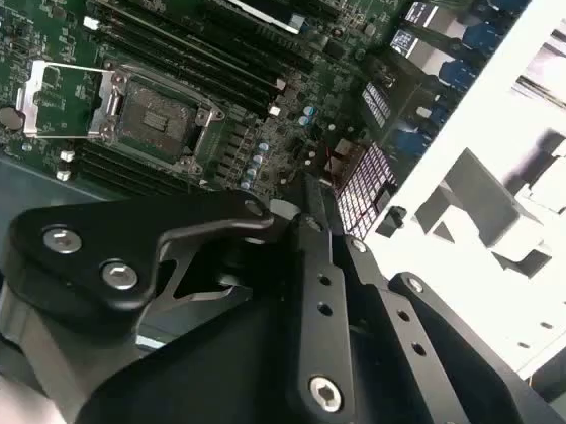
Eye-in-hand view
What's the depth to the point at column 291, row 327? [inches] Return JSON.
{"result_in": 2.9}
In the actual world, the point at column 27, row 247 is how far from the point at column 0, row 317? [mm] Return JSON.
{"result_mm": 20}
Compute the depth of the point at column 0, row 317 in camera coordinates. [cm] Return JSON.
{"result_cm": 7.6}
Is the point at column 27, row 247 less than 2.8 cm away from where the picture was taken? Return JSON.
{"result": false}
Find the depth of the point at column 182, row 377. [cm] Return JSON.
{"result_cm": 6.2}
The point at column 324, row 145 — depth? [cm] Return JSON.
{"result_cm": 34.7}
